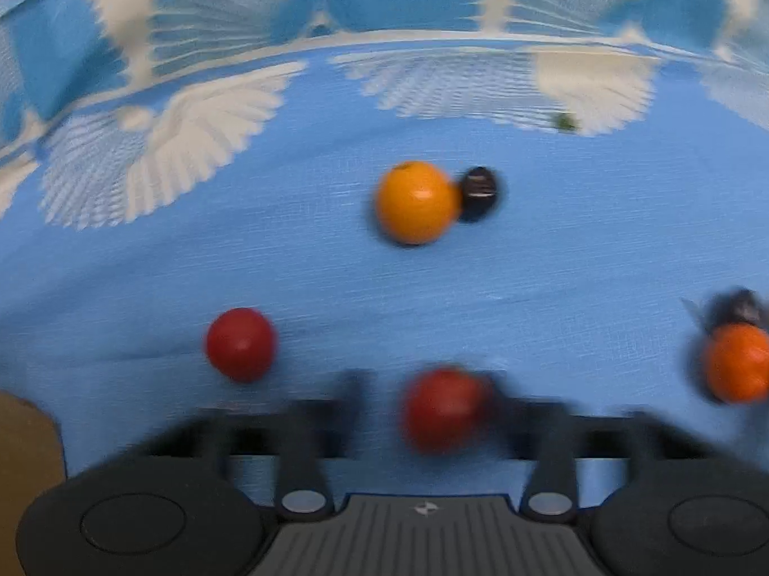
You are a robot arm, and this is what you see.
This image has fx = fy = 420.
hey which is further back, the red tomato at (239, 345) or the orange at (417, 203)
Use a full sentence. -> Between the red tomato at (239, 345) and the orange at (417, 203), the one lying at greater depth is the orange.
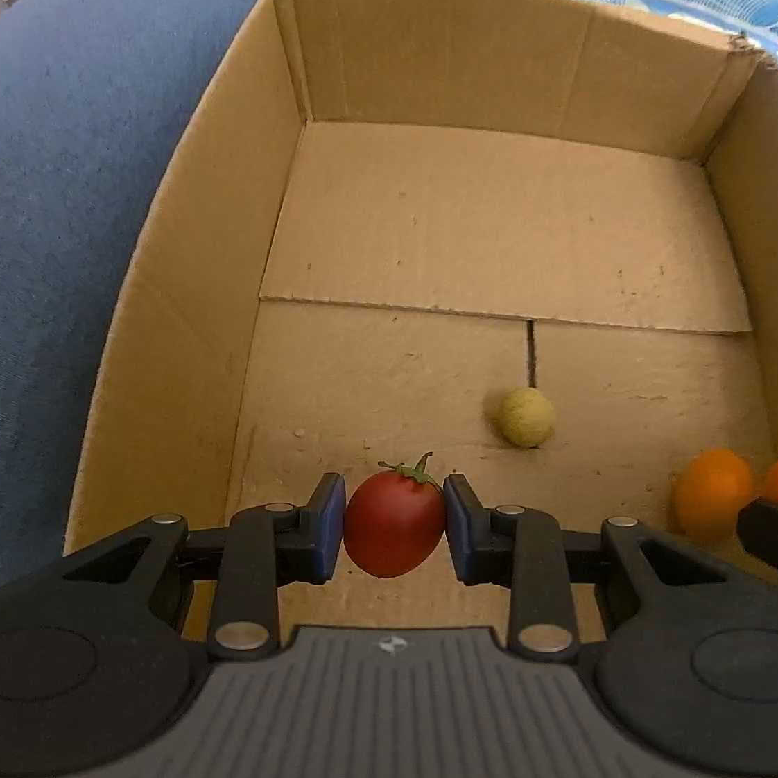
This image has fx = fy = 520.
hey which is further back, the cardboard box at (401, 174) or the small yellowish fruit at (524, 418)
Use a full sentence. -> Between the cardboard box at (401, 174) and the small yellowish fruit at (524, 418), the one lying at greater depth is the cardboard box.
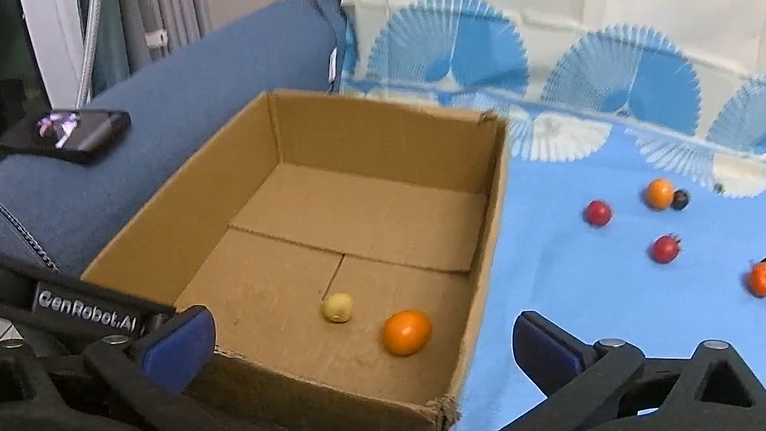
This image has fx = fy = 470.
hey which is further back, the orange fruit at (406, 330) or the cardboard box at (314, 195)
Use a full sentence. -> Between the orange fruit at (406, 330) and the cardboard box at (314, 195), the one lying at greater depth is the cardboard box.
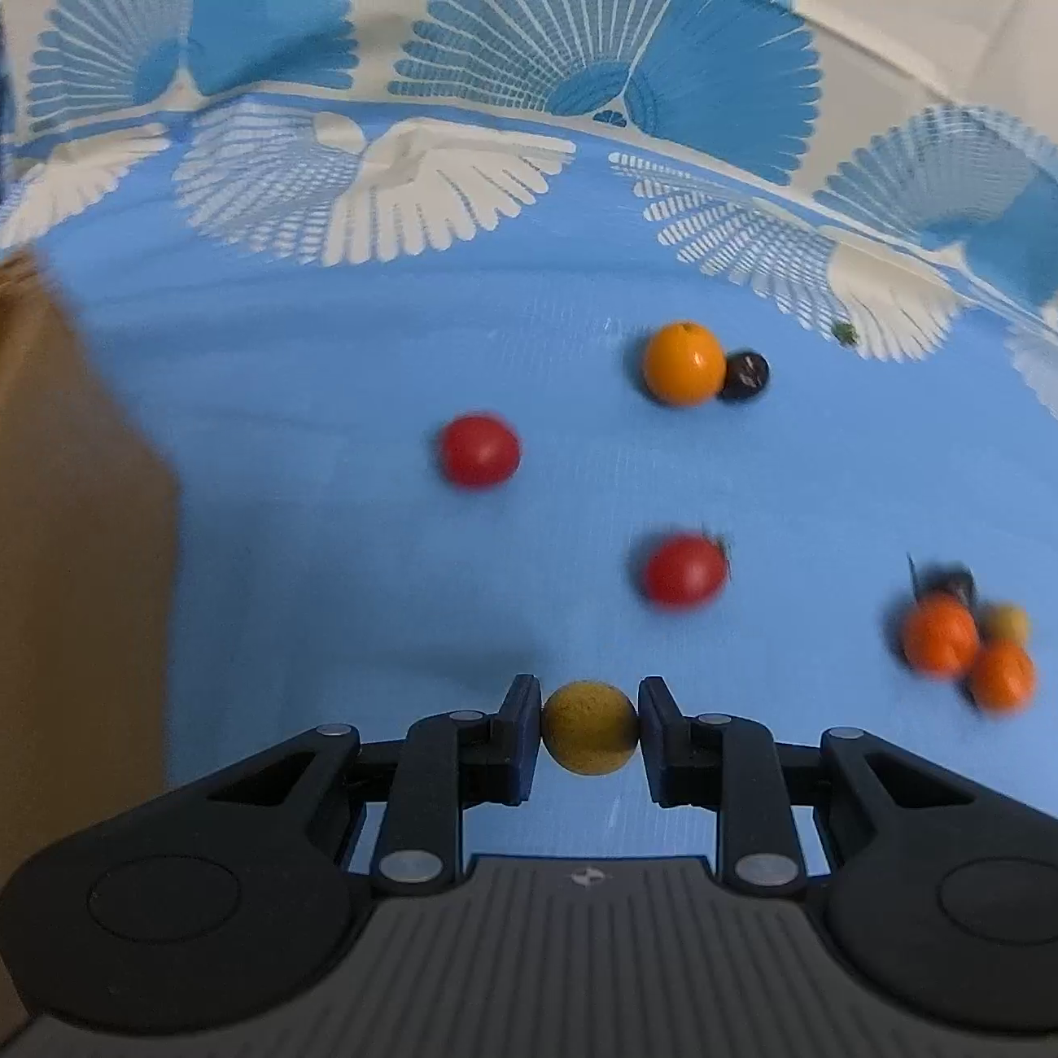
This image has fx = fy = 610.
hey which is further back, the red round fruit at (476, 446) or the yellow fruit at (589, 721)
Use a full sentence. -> Between the red round fruit at (476, 446) and the yellow fruit at (589, 721), the one lying at greater depth is the red round fruit.
